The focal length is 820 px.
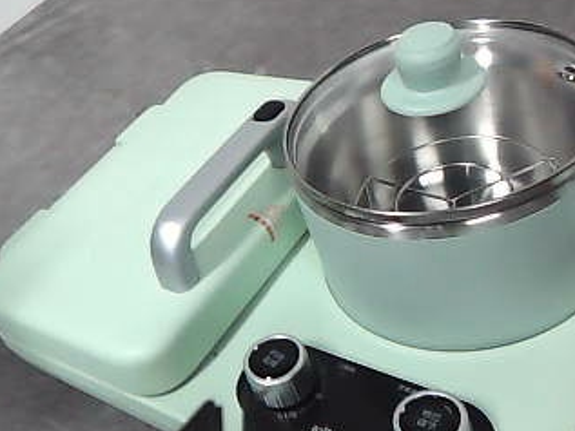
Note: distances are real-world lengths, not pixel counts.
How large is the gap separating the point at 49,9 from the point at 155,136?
0.554m

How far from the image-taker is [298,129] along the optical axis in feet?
1.425

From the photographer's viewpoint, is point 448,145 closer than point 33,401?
Yes

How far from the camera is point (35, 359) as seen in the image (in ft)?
1.618

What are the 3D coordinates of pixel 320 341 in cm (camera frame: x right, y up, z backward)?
(1.7, -6.8, -43.9)

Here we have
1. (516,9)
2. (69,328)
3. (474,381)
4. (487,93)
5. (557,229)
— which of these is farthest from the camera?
(516,9)

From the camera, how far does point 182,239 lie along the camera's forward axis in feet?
1.420

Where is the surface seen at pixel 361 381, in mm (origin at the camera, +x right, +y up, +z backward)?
(37, -83, -411)

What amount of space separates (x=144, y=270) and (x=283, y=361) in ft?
0.349

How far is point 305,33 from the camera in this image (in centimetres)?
81.2

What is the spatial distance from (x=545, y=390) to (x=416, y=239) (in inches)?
3.70

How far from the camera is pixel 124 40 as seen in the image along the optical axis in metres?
0.913

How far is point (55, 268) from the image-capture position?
1.610 ft

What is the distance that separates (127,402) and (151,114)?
233 millimetres

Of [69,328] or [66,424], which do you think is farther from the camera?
[66,424]

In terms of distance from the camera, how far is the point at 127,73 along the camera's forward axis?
2.781 feet

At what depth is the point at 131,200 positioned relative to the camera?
1.712 feet

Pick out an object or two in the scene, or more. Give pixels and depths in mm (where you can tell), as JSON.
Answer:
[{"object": "pot", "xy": [459, 261], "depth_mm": 371}, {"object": "steel rack", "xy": [456, 196]}]
